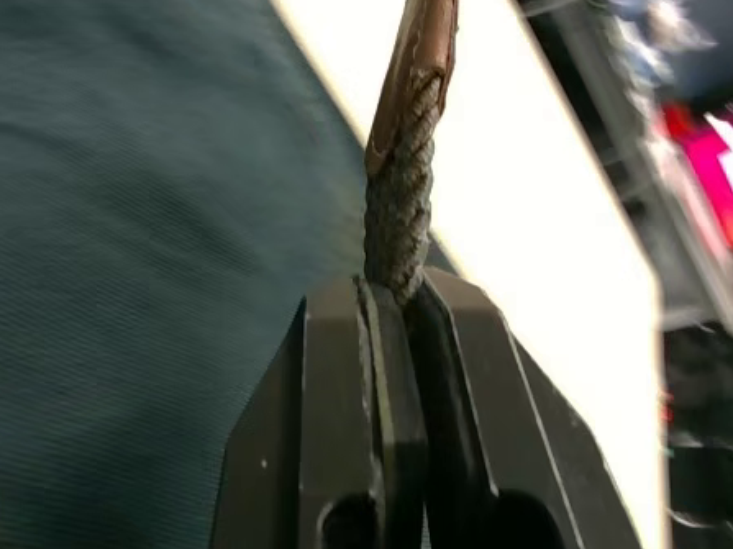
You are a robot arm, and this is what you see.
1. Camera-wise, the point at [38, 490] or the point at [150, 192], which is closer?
The point at [38, 490]
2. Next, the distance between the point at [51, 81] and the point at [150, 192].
About 3.6 centimetres
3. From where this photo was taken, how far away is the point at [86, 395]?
About 13.3 centimetres
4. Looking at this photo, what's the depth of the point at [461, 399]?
About 6.5 centimetres
